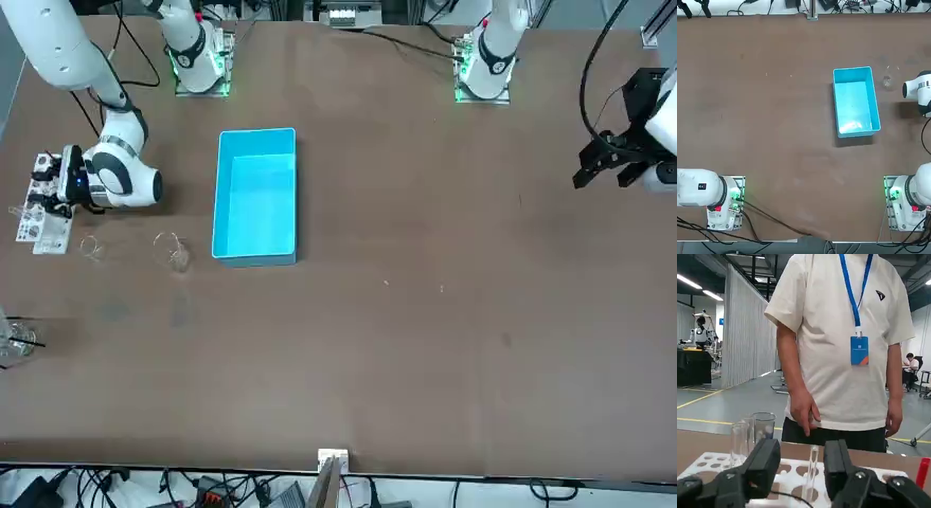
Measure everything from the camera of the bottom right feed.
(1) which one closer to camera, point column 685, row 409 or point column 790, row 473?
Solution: point column 790, row 473
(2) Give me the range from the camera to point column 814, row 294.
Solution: 62 centimeters
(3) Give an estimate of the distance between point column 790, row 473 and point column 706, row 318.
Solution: 612 centimeters
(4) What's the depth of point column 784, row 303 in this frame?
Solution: 63 centimeters
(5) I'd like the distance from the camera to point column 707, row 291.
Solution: 651 centimeters
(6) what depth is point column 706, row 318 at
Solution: 551 centimeters
